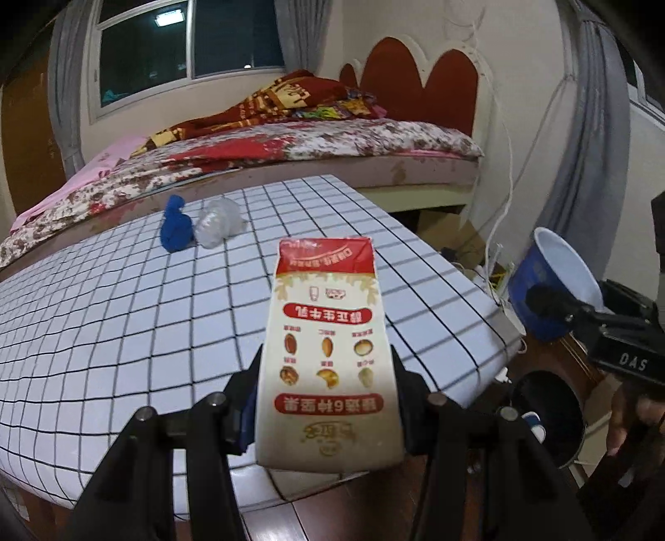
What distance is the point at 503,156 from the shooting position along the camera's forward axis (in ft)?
2.414

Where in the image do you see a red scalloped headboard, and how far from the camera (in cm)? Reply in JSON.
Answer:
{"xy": [420, 88], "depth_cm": 91.4}

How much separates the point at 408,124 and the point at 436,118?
0.370 metres

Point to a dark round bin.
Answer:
(549, 412)

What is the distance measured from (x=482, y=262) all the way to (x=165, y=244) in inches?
45.12

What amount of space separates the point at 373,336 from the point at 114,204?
0.666 m

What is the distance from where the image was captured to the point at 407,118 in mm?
1082

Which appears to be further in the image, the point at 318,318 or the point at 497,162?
the point at 497,162

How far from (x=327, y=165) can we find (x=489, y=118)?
2.464 feet

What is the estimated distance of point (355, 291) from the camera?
113mm

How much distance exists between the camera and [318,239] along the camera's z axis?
0.129 metres

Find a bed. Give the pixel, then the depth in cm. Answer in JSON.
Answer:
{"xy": [291, 154], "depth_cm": 56.4}

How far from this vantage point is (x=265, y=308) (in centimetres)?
24.5

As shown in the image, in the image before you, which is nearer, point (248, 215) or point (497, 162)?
point (248, 215)

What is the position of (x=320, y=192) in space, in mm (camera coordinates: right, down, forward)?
(-9, -177, 473)

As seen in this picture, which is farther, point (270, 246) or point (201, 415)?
point (270, 246)

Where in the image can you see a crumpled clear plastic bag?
(218, 223)

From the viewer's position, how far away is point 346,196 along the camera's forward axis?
459mm

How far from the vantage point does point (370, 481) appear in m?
0.427

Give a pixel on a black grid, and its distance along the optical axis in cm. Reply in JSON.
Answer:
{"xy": [125, 300], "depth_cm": 25.3}

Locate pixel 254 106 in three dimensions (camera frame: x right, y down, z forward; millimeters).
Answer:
(-441, -1104, 1259)

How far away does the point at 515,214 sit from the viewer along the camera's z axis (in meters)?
0.778
